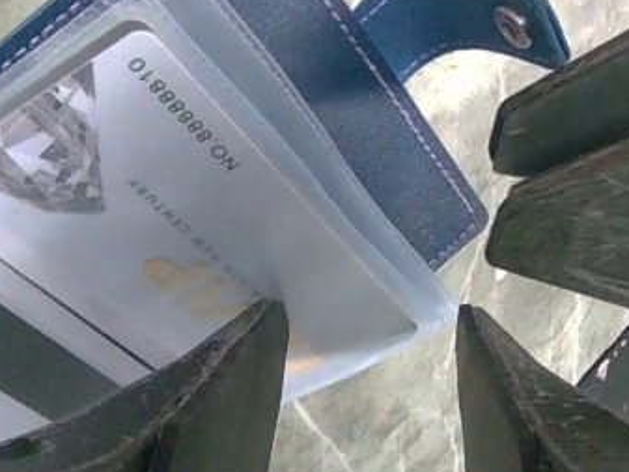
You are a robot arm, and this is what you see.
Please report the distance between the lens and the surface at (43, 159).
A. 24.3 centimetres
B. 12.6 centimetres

B

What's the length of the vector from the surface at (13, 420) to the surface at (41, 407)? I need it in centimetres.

0.5 centimetres

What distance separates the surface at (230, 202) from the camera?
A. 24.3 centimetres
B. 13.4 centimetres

B

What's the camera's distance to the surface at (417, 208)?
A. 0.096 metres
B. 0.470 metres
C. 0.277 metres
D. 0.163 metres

D

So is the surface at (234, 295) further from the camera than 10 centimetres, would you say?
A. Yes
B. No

A

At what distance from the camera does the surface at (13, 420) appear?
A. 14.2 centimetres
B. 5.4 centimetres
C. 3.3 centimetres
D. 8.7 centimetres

A

